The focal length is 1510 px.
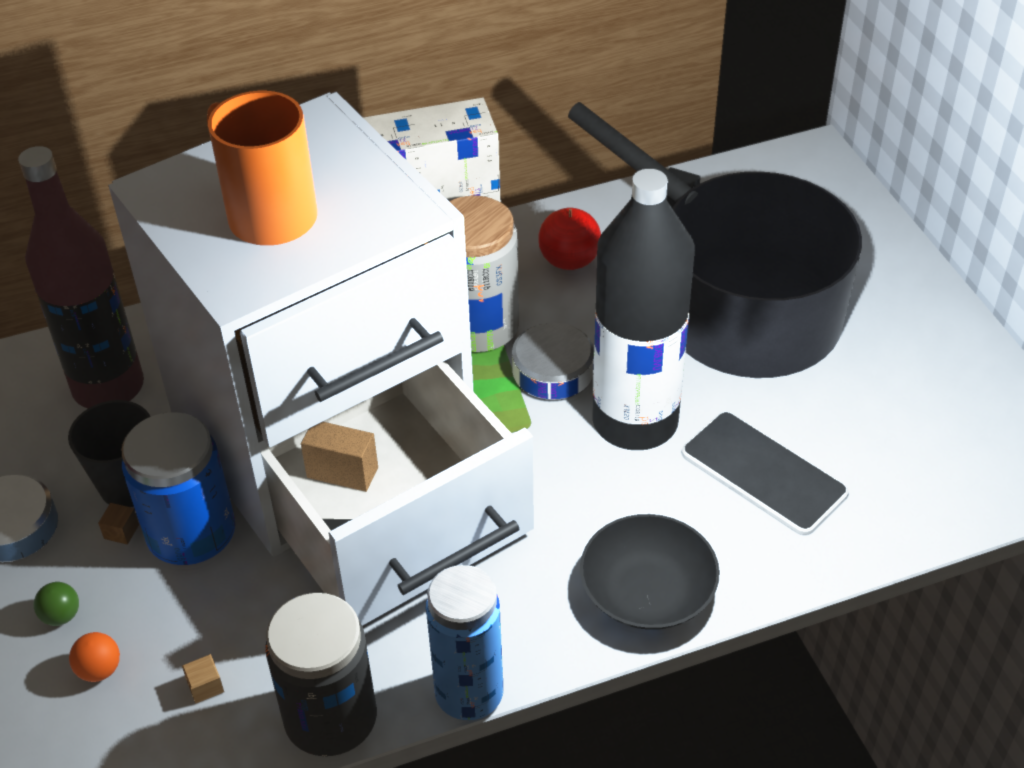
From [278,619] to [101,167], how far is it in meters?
0.910

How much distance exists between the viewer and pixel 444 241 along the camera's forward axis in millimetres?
1282

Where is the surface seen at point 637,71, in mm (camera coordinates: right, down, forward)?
(177, -441, 2128)

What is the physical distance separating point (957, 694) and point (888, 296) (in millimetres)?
607

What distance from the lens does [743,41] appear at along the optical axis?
3564mm

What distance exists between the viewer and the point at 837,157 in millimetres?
1815

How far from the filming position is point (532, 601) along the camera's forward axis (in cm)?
138.6

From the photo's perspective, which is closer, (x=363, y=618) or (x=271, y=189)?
(x=271, y=189)

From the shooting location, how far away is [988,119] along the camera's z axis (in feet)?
5.041

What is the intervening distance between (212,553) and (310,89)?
761 mm

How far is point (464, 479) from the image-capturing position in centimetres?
130.8

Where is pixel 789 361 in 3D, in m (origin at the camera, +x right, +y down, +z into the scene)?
(0.286, -0.023, 1.556)

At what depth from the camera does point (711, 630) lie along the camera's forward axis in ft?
4.466

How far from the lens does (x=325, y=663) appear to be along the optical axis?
3.895 ft

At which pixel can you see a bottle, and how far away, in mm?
(78, 291), 1439 mm

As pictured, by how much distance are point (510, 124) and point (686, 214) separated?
1.842 ft

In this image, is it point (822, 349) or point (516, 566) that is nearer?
point (516, 566)

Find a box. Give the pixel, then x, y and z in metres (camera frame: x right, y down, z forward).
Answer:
(340, 455), at (-0.162, 0.068, 1.428)

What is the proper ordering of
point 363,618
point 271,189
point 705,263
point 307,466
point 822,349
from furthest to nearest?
point 705,263, point 822,349, point 307,466, point 363,618, point 271,189
